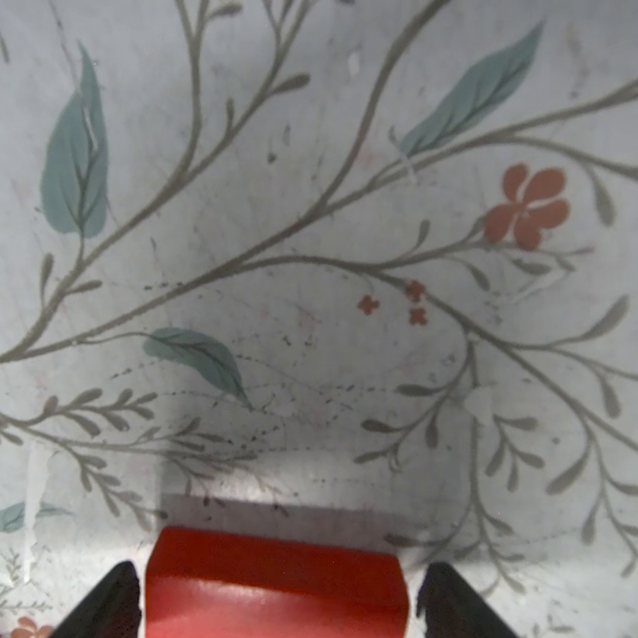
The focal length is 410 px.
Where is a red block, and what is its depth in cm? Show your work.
Pixel: (258, 610)
Endpoints: (145, 595), (404, 629)
Span in the image = sqrt((404 - 145)**2 + (629 - 595)**2) = 261 px
Real span ~ 5.8 cm
Distance from the camera = focal length * real span / span in the image = 410 * 5.8 / 261 = 9.1 cm
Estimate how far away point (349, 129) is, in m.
0.08
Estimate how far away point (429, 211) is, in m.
0.08
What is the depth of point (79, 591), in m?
0.11
